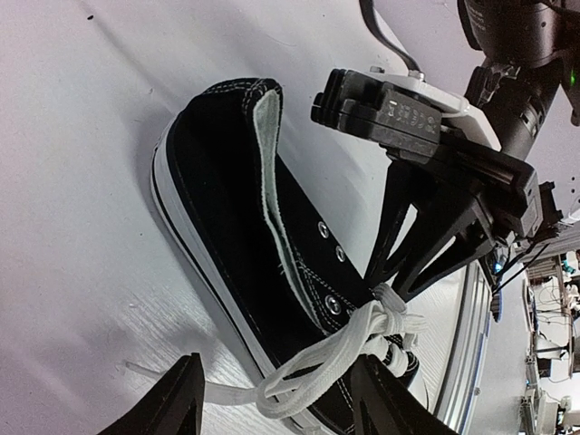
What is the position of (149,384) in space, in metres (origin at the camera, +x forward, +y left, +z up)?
(0.115, 0.059, -0.078)

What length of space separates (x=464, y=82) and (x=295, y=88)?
44.3 cm

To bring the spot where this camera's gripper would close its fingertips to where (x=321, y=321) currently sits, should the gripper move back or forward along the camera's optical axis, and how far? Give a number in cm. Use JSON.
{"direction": "forward", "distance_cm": 3.0}

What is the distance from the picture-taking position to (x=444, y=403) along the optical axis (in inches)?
10.09

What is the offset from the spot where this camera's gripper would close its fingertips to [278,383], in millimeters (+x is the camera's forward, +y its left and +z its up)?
(19, 2, -18)

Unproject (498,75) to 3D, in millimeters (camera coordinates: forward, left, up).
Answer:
(147, -135, 85)

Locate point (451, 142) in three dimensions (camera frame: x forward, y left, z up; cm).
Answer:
(14.6, -9.1, 3.7)

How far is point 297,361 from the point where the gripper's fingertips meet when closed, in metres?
0.025

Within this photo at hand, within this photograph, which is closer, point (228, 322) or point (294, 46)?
point (228, 322)

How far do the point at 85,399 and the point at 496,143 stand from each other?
234 mm

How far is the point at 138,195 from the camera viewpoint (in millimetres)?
136

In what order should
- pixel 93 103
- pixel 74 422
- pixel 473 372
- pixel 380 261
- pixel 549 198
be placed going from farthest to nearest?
pixel 549 198 > pixel 473 372 > pixel 380 261 > pixel 93 103 > pixel 74 422

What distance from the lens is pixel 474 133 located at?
0.442 ft

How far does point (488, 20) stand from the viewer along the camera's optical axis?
0.115m

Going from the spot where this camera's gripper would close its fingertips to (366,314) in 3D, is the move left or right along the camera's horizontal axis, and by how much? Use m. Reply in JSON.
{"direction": "right", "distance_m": 0.035}

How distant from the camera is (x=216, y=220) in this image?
0.412ft

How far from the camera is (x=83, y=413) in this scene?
0.300 ft

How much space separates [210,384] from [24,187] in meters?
0.126

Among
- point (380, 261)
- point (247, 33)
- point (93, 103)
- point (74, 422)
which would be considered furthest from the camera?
point (247, 33)

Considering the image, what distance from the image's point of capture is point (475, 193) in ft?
0.445

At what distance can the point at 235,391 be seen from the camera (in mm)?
138

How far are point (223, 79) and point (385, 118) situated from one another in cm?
12.7

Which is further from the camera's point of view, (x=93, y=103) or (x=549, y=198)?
(x=549, y=198)

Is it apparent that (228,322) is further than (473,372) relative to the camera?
No

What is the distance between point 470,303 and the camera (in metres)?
0.343

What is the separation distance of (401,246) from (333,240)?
1.62 inches

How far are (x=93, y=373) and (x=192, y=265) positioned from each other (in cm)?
7.0
